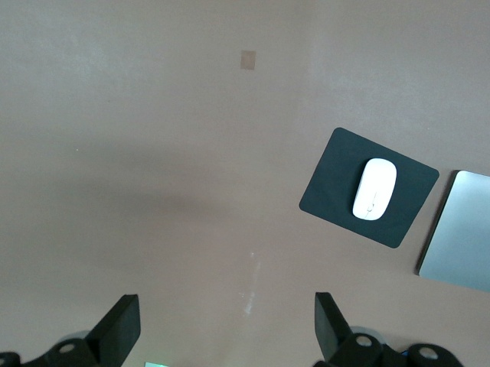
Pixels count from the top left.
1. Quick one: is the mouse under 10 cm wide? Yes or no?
Yes.
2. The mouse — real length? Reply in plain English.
I make the mouse about 10.9 cm.
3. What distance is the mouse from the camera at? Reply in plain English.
50.8 cm or so.
